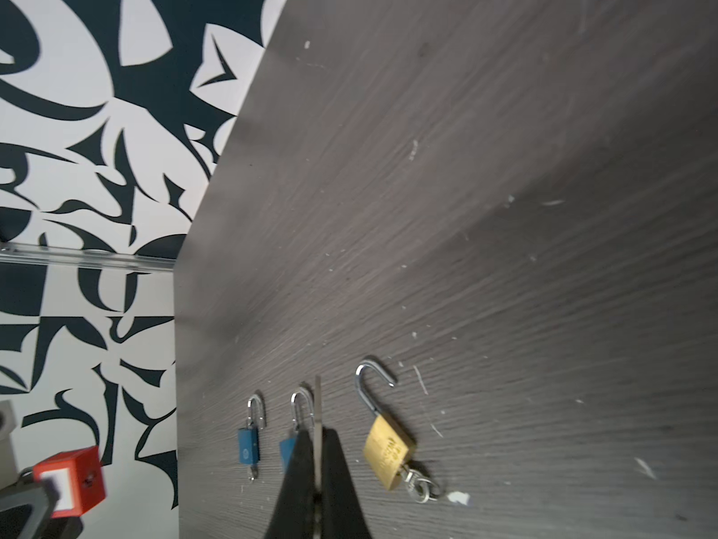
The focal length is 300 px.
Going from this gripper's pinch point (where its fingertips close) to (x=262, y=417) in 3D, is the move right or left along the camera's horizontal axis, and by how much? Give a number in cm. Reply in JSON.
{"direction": "left", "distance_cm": 9.7}

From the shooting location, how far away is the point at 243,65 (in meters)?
0.463

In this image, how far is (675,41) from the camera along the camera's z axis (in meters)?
0.127

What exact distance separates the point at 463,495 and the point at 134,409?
82.3cm

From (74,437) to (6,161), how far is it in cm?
55.0

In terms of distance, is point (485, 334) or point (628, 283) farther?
point (485, 334)

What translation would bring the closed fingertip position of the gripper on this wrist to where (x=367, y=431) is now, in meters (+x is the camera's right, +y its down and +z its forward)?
(0.019, 0.057, 0.126)

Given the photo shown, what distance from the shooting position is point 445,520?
17.1 cm

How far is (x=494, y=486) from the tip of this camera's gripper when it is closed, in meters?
0.111

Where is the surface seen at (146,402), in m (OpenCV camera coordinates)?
(-0.541, 0.318, 0.696)

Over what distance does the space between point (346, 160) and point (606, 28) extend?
16.4cm

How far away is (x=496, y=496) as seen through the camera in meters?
0.154

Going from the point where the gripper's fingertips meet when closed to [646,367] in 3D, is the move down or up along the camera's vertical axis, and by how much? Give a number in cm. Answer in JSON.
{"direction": "up", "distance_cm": 1.9}

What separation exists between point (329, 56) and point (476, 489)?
1.097 feet

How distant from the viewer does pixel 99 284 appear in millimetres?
729

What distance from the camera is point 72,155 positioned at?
0.495 meters

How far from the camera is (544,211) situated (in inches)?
5.93

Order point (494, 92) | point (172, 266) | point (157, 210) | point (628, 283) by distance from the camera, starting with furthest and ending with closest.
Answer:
point (172, 266)
point (157, 210)
point (494, 92)
point (628, 283)

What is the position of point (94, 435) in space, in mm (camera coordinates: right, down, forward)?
(-604, 356, 604)

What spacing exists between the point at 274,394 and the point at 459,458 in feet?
0.702

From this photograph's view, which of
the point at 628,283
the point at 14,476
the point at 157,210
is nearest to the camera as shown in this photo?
the point at 628,283

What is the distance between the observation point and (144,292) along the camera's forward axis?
0.793 meters

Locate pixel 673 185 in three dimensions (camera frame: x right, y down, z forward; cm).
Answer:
(10.8, -2.7, 12.3)

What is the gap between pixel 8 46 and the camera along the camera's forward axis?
34.6 centimetres

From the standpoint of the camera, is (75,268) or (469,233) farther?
(75,268)

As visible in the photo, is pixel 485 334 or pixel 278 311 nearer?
pixel 485 334
